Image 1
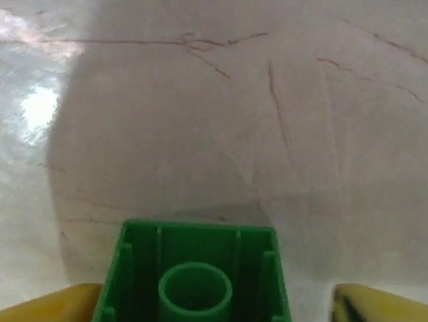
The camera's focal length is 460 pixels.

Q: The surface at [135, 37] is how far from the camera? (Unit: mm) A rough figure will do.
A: Approximately 78 millimeters
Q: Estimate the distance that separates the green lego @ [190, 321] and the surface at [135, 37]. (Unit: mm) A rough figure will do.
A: Approximately 48 millimeters
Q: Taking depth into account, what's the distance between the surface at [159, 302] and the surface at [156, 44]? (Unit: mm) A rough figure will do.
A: Approximately 44 millimeters
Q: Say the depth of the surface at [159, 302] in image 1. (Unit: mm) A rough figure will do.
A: Approximately 80 millimeters
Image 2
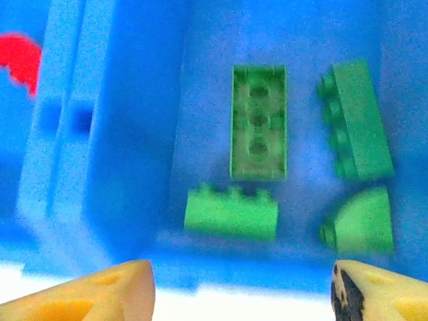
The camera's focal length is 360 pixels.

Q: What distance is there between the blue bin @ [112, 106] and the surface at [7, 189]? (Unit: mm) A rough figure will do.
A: Approximately 145 millimeters
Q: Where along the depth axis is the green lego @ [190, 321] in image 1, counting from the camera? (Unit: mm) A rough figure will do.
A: Approximately 77 millimeters
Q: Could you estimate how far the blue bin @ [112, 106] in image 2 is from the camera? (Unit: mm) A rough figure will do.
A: Approximately 131 millimeters
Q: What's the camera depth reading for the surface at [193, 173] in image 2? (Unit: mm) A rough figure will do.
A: Approximately 223 millimeters
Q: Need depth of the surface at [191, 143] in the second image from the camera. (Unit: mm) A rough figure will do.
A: Approximately 226 millimeters
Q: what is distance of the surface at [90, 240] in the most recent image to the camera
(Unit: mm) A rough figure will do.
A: Approximately 129 millimeters
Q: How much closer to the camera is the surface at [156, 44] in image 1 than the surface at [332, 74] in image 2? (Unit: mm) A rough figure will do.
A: 117 millimeters
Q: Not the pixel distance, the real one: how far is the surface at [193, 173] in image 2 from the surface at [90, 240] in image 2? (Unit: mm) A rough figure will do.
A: Approximately 101 millimeters
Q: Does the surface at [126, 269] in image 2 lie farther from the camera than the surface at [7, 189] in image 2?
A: Nope
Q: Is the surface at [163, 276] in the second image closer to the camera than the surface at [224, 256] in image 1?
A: Nope
